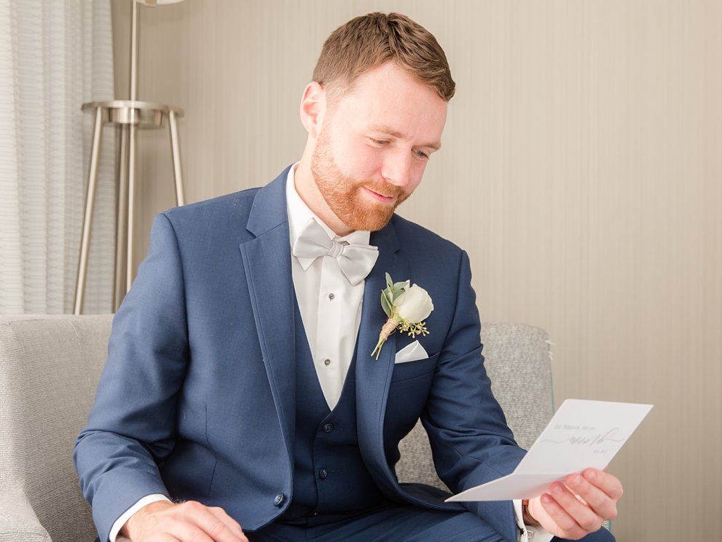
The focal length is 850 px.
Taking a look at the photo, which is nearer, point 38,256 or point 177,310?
point 177,310

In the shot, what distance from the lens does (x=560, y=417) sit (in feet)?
3.57

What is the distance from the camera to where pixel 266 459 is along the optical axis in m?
1.41

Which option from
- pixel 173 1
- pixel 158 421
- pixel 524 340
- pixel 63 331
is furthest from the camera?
pixel 173 1

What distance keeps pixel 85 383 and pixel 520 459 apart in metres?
0.88

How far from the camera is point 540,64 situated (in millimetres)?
2797

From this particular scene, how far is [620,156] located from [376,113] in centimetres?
155

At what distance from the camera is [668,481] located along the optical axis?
9.07ft

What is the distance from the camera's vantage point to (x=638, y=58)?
2773mm

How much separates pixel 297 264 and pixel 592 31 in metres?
1.68

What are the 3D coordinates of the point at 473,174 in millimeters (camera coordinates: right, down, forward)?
(371, -320, 2811)

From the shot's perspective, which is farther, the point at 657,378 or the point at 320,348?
the point at 657,378

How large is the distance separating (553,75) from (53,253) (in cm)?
166

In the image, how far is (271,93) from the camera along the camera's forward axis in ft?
9.31

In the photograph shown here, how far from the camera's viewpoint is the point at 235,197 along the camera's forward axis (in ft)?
5.24

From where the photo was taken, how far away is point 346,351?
155 centimetres

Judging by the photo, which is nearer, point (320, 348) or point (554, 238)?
point (320, 348)

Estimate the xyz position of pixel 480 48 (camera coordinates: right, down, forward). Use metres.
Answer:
(0.39, -0.73, 2.81)

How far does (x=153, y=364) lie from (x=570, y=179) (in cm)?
181

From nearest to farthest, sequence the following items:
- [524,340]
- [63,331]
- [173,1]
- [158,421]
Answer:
1. [158,421]
2. [63,331]
3. [524,340]
4. [173,1]

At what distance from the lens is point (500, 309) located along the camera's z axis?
2808mm

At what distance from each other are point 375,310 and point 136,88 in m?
1.44

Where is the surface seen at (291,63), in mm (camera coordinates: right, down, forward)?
(-229, -685, 2831)
